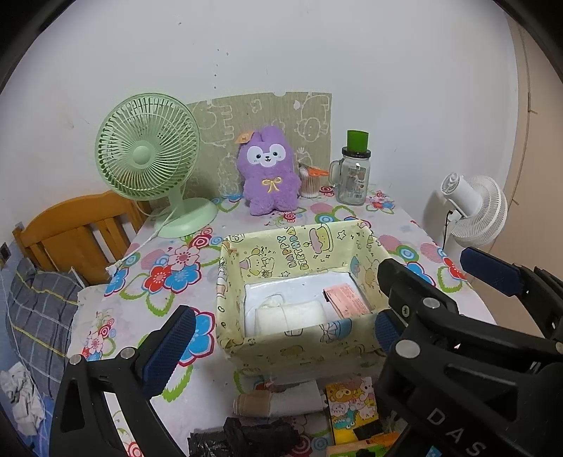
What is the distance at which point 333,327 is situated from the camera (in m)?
0.166

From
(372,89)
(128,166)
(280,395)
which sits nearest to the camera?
(280,395)

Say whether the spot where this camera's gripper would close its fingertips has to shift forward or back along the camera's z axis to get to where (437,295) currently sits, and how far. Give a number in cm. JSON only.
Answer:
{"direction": "back", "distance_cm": 6.5}

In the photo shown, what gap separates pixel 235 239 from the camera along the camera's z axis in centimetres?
27.3

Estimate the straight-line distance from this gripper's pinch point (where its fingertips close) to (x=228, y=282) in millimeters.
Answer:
114

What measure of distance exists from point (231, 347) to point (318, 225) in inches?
7.58

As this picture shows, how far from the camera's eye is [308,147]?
0.555 meters

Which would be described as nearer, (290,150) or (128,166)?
(128,166)

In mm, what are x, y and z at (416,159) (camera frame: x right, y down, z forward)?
(458, -299, 607)

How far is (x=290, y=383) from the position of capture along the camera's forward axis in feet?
0.657

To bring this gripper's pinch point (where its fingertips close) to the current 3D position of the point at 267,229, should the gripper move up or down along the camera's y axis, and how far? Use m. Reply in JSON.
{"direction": "up", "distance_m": 0.071}

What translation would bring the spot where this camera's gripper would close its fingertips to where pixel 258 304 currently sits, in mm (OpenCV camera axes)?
(-35, 48, 167)

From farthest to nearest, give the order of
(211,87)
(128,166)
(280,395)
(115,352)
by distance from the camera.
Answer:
(211,87) > (128,166) > (115,352) > (280,395)

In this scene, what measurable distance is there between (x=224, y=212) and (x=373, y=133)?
48.6 cm

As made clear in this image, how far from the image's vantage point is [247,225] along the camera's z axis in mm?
475

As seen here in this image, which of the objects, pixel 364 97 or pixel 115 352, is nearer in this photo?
pixel 115 352

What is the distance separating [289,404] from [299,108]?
1.989 feet

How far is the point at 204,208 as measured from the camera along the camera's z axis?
50.9 cm

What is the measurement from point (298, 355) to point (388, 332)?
0.407ft

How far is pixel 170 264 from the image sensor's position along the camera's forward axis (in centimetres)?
38.0

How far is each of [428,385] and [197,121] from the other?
2.020 feet

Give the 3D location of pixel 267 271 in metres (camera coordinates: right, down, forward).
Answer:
(-0.023, 0.036, 0.308)

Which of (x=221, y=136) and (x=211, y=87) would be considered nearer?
(x=211, y=87)

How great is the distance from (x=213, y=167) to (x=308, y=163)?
269 mm

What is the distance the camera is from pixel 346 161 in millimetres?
472

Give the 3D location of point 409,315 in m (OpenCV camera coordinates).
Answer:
(0.048, 0.027, 0.070)

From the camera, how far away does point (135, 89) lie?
35.1 centimetres
